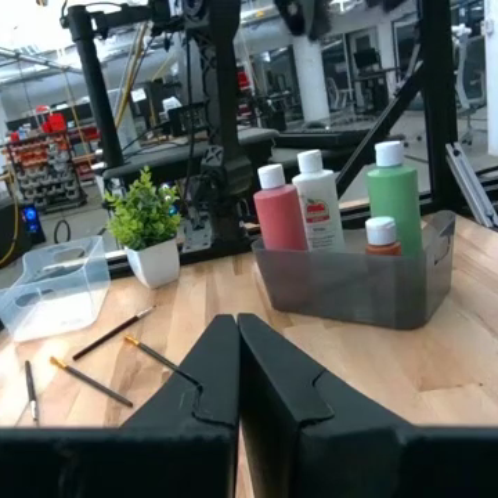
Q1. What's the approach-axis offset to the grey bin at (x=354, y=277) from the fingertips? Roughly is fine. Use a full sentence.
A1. Counting only the direction the gripper points, the grey bin at (x=354, y=277) is ahead of the jaw tips by 0.32 metres.

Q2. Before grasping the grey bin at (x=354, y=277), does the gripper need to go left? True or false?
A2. false

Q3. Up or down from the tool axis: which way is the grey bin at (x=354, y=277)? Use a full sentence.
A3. To aim directly at the grey bin at (x=354, y=277), the end effector must shift, in its own frame, down.

